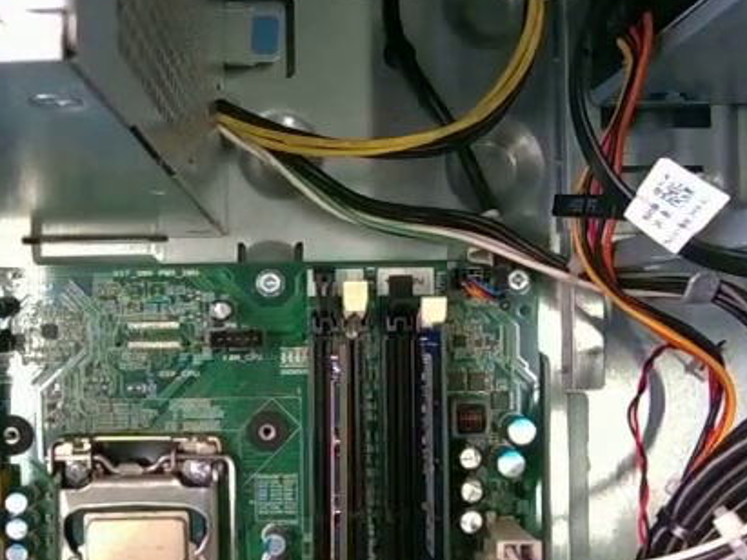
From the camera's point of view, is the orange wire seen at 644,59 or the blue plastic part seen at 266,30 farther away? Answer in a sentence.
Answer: My answer is the blue plastic part.
